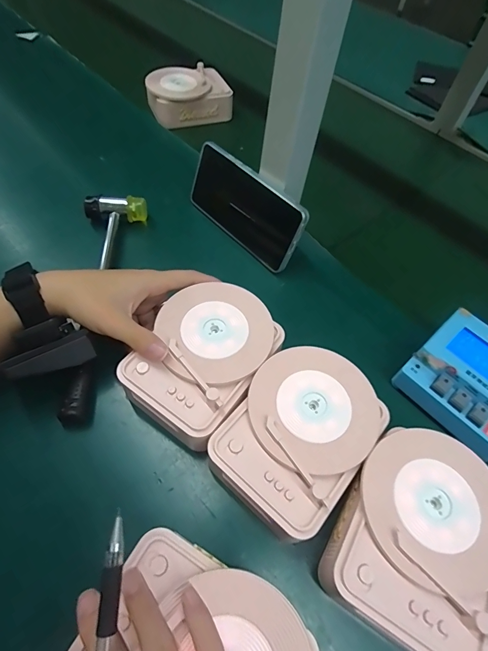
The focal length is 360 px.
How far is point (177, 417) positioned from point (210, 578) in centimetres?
10.6

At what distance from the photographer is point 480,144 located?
2.057ft

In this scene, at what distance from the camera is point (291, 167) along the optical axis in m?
0.370

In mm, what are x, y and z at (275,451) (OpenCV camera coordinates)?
(23, 91, 260)

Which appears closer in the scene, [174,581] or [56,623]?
[174,581]

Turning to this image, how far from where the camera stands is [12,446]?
0.295m

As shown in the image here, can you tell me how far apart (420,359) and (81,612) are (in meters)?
0.314

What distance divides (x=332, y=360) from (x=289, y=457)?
0.089 metres

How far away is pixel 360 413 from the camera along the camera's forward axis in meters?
0.281

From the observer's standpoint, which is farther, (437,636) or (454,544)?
(454,544)

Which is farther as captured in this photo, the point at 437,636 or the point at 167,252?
the point at 167,252

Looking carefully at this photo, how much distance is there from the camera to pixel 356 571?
0.752ft

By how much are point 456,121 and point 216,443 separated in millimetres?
683

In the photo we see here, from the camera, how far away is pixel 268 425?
0.265 m

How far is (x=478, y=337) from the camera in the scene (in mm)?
340

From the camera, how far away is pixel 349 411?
28.0 centimetres

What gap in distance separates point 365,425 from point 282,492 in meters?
0.081

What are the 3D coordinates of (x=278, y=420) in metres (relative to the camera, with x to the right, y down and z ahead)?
(0.026, 0.071, 0.269)

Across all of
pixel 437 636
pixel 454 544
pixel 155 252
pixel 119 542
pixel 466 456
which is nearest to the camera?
pixel 119 542

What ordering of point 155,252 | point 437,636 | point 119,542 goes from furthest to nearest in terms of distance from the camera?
point 155,252, point 437,636, point 119,542

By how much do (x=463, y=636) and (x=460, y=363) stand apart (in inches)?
7.62

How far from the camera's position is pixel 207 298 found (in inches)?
13.07

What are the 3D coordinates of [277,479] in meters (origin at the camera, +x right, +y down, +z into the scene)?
(0.024, 0.109, 0.255)
